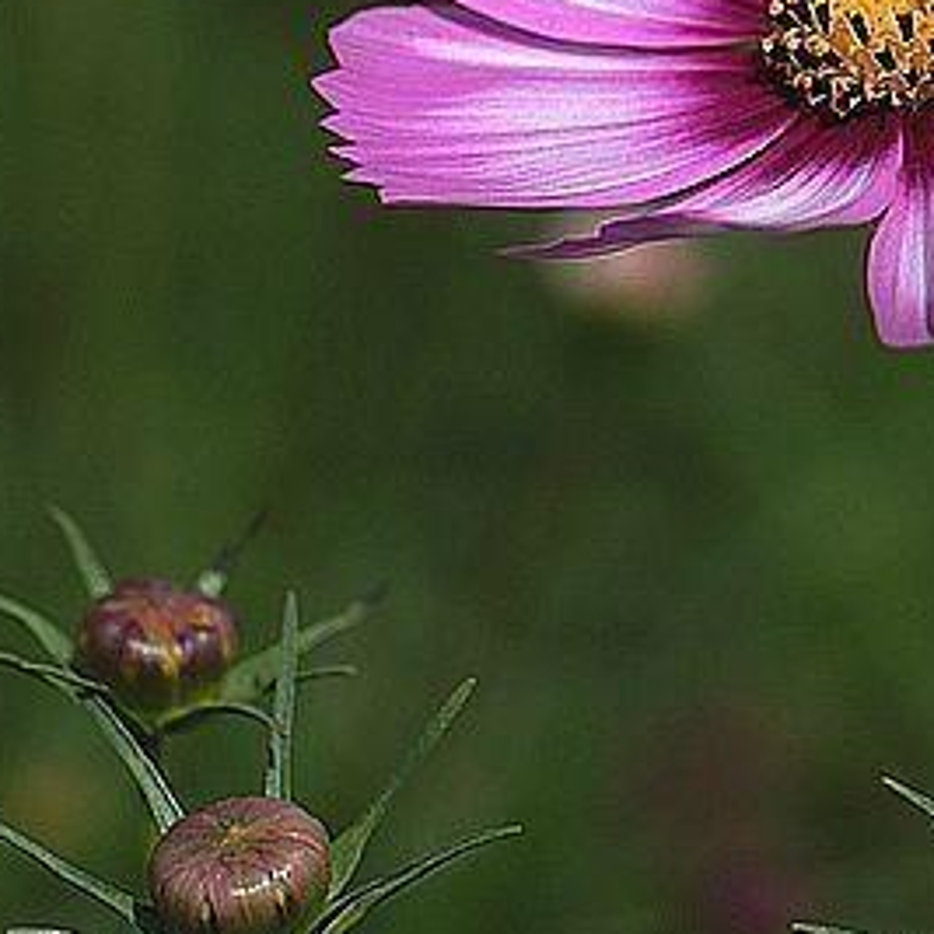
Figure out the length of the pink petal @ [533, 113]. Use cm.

3.1 centimeters

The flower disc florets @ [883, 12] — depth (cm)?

36.0 centimeters

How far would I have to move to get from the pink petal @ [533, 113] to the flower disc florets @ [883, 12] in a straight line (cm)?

2.7 centimeters

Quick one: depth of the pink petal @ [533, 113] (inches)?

13.8 inches

